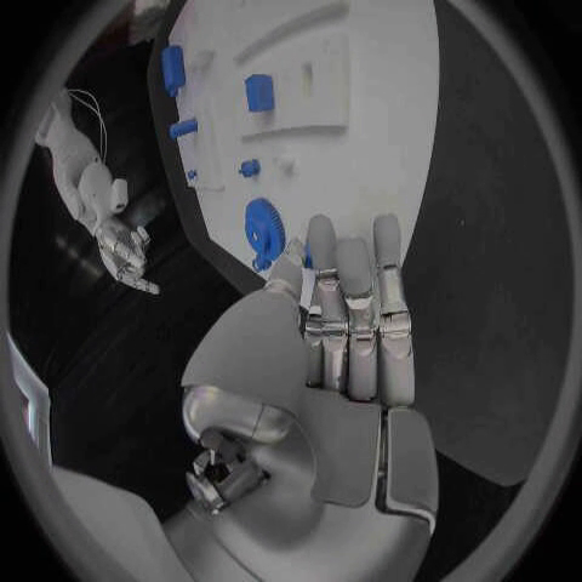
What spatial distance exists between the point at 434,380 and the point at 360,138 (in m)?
0.196

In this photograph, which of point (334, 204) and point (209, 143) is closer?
point (334, 204)

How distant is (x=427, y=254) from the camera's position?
100 mm

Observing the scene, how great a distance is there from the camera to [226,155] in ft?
0.577

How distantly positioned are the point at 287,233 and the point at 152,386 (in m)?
0.883

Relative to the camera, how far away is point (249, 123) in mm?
125

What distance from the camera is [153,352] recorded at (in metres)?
0.676

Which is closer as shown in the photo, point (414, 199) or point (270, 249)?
point (414, 199)

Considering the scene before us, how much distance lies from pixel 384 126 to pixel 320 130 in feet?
0.150

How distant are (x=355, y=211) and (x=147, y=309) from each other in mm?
1273

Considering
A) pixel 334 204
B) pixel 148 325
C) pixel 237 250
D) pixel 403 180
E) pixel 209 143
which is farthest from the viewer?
pixel 148 325

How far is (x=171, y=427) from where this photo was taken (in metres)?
0.481

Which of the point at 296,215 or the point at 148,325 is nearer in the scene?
the point at 296,215

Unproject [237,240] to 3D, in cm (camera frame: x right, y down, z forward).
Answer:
(-9.6, -6.8, 26.4)

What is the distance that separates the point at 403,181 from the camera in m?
0.087

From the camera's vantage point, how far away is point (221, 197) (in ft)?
0.755

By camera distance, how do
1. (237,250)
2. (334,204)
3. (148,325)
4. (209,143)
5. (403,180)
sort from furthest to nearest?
(148,325)
(237,250)
(209,143)
(334,204)
(403,180)

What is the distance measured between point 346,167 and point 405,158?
1.68 inches

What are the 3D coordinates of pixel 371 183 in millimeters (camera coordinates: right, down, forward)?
(54, -61, 100)

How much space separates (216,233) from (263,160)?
0.195 m

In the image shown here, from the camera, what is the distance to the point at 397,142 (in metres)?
0.076

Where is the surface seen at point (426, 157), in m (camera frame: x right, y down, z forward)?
(0.080, -0.065, 0.069)

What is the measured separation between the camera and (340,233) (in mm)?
138
